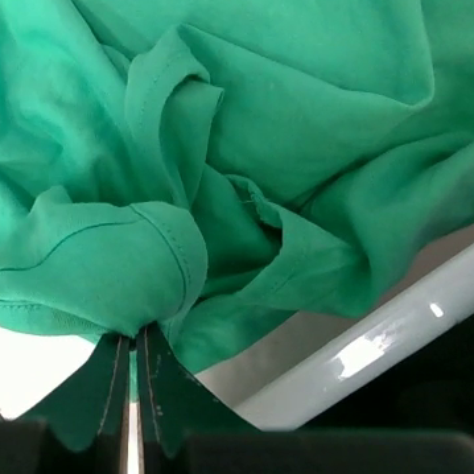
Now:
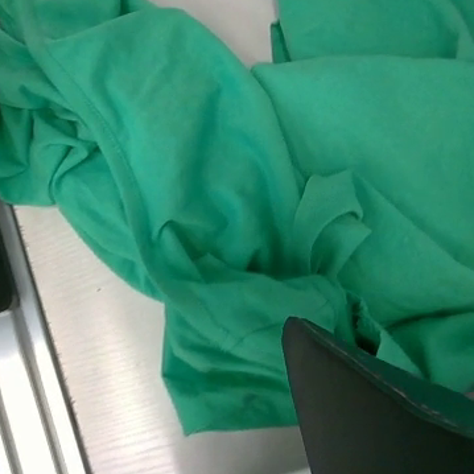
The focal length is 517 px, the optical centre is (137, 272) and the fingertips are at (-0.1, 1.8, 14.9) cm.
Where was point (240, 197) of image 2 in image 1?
[61, 108]
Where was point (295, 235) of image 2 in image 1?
[134, 129]
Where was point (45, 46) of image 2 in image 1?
out of view
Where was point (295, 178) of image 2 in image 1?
[111, 60]
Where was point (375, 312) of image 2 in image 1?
[275, 190]
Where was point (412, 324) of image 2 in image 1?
[329, 188]
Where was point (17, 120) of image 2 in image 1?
out of view
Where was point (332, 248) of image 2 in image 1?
[184, 129]
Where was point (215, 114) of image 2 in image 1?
[3, 20]
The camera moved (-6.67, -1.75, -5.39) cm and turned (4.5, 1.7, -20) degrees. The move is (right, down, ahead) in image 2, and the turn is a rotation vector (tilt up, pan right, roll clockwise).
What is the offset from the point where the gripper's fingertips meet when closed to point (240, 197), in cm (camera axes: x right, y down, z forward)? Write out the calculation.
Same point in image 1: (61, 108)
Lens distortion: small
With the camera's turn undone = (61, 108) rotated by (-4.5, -1.7, 20) degrees = (100, 132)
Parallax in x = 100 - 240 = -140 px
Pixels from centre = 100 - 137 = -37 px
Depth = (focal length · move right - pixels from centre · move ahead) / parallax = (517 · (-6.67) - (-37) · (-5.39)) / (-140) = (-3448.39 - 199.43) / (-140) = -3647.82 / (-140) = 26.1 cm
Right of the camera = (x - centre x) · depth / focal length = (240 - 137) · 26.1 / 517 = 5.2 cm
Down from the camera = (y - centre y) · depth / focal length = (197 - 272) · 26.1 / 517 = -3.8 cm
Offset = (right, down, depth) - fingertips = (5.2, -3.8, 26.1) - (-0.1, 1.8, 14.9) = (5.3, -5.6, 11.2) cm
Between the fingers? no
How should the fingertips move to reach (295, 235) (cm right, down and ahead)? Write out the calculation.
Same point in image 1: (134, 129)
Lens distortion: small
With the camera's turn undone = (134, 129) rotated by (-4.5, -1.7, 20) degrees = (160, 176)
Parallax in x = 160 - 295 = -135 px
Pixels from centre = 160 - 137 = 23 px
Depth = (focal length · move right - pixels from centre · move ahead) / parallax = (517 · (-6.67) - 23 · (-5.39)) / (-135) = (-3448.39 - (-123.97)) / (-135) = -3324.42 / (-135) = 24.6 cm
Right of the camera = (x - centre x) · depth / focal length = (295 - 137) · 24.6 / 517 = 7.5 cm
Down from the camera = (y - centre y) · depth / focal length = (235 - 272) · 24.6 / 517 = -1.8 cm
Offset = (right, down, depth) - fingertips = (7.5, -1.8, 24.6) - (-0.1, 1.8, 14.9) = (7.6, -3.6, 9.7) cm
Between the fingers? no
